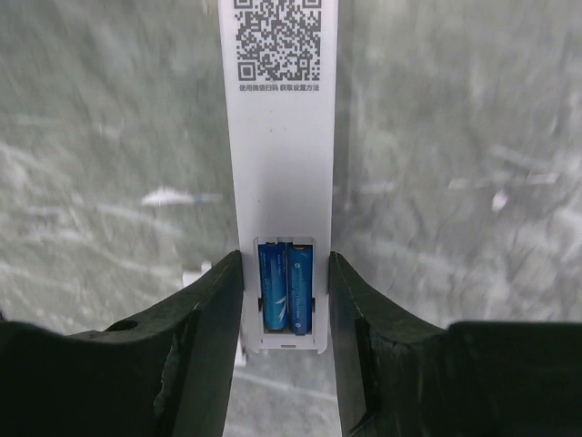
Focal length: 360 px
Between the surface at (236, 267) and the surface at (469, 49), the distance is 110 mm.
The scene depth at the surface at (280, 241) is 139 mm.
The camera sees the surface at (284, 225) at a depth of 134 mm.
